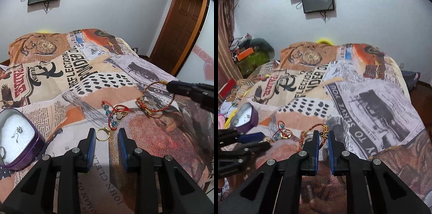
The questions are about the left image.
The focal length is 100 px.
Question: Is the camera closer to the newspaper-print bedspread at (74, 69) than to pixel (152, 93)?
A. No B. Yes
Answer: A. No

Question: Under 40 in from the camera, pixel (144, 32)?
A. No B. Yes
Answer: A. No

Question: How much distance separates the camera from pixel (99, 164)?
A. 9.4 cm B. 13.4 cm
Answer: A. 9.4 cm

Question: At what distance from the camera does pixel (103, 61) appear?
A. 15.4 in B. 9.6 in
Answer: B. 9.6 in

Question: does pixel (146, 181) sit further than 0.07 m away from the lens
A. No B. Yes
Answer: A. No

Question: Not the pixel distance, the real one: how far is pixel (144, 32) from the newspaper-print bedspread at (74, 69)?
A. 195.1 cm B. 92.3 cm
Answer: A. 195.1 cm

